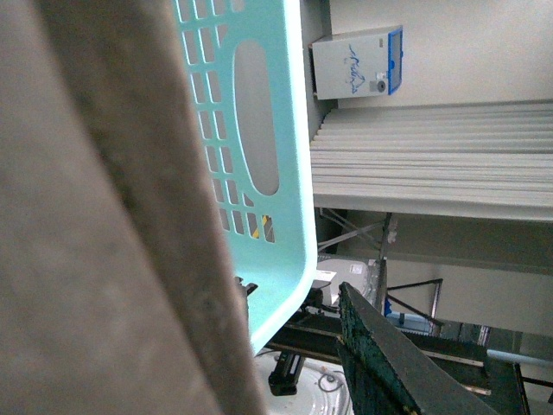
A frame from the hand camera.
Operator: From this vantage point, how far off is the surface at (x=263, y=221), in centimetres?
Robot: 28.4
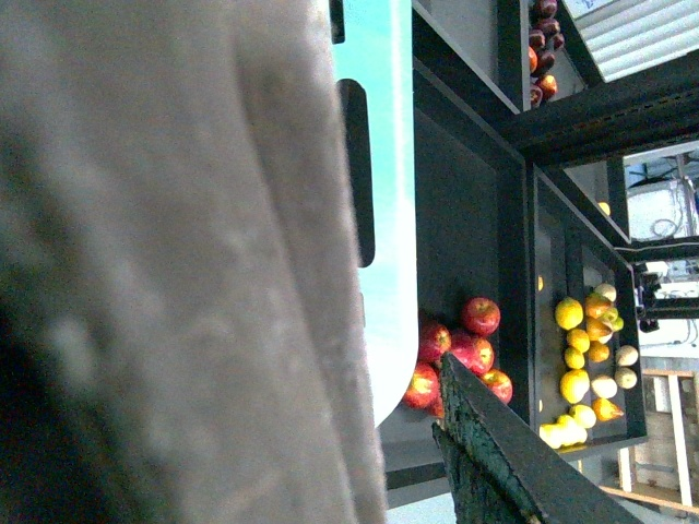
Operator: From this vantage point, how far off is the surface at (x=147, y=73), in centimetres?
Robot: 5.2
